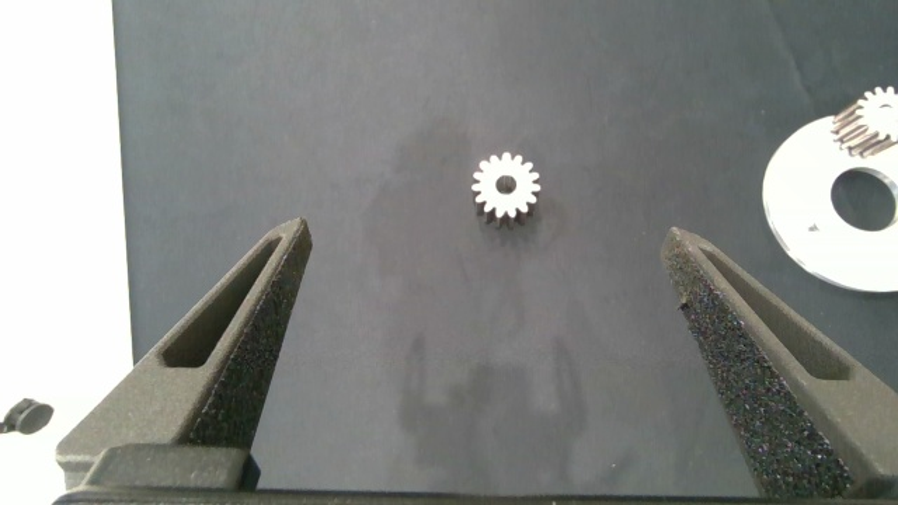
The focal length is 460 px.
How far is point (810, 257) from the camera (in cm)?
33.9
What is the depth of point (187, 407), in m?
0.069
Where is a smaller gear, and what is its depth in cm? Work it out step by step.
Location: (507, 188)
Endpoints: (477, 182), (536, 199)
Size in pixels = sqrt((536 - 477)^2 + (199 - 182)^2) = 61 px
True size ≈ 4.6 cm
Depth = focal length * true size / size in pixels = 460 * 4.6 / 61 = 34.7 cm
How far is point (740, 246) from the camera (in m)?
0.350
